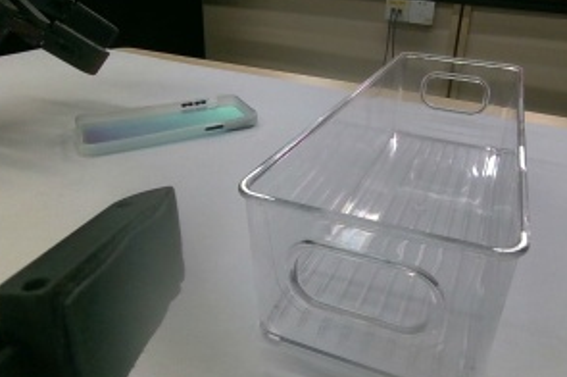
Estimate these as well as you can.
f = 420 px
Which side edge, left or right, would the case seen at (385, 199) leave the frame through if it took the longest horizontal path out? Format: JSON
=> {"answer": "left"}
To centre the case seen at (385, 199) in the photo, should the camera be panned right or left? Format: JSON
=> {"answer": "right"}
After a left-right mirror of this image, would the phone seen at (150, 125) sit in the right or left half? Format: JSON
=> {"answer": "right"}
